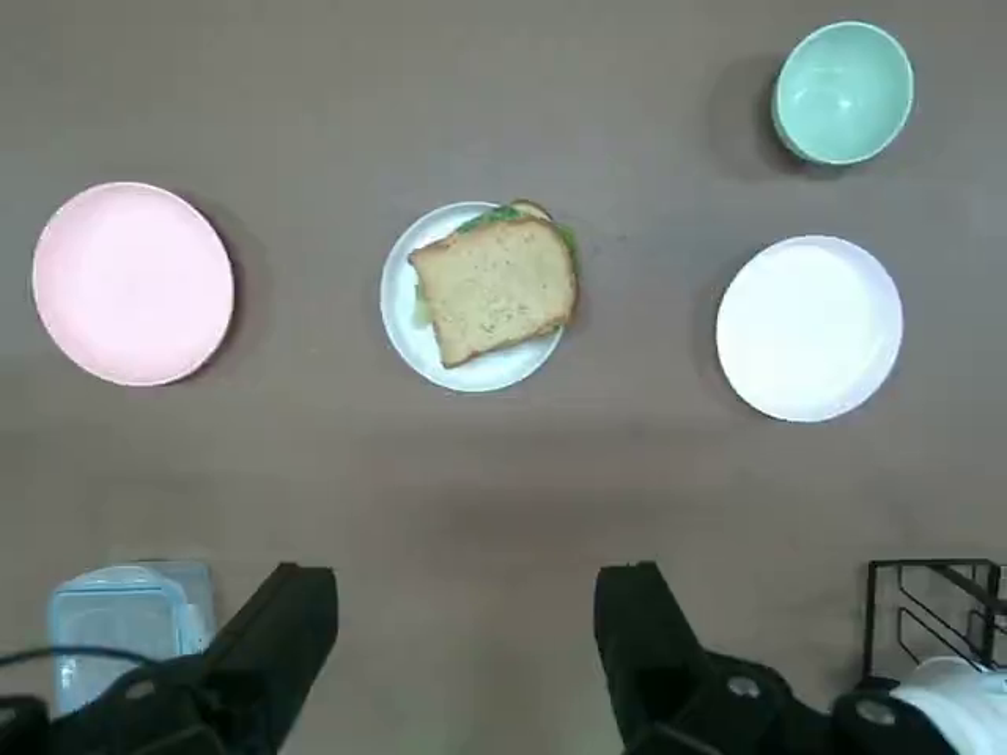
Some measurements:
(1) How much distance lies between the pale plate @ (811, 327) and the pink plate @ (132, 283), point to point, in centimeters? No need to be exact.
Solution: Best guess: 69 centimeters.
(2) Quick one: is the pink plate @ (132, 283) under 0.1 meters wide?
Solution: Nope
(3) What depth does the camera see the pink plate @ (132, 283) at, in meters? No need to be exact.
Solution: 0.62 meters.
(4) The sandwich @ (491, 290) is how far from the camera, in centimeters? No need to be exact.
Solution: 54 centimeters or so.
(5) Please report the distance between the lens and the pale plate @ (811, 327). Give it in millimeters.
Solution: The camera is 612 millimeters from the pale plate @ (811, 327).
